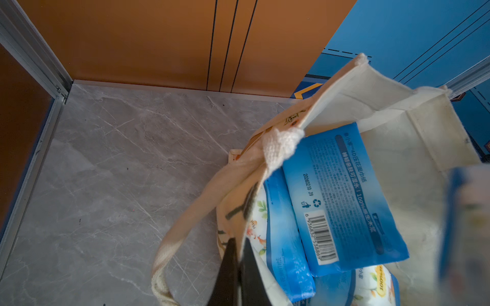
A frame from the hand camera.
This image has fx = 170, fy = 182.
Looking at the frame, which way is the bag near (x=417, y=143) from the barcode, up or down?
Answer:
Up
Seen from the wrist camera, is moving the barcode toward the bag near (x=417, y=143) a move to the right or to the left?
Answer:
Right
With the gripper fingers opening to 0.01 meters, is the barcode too wide to fit between them?
Answer:
Yes
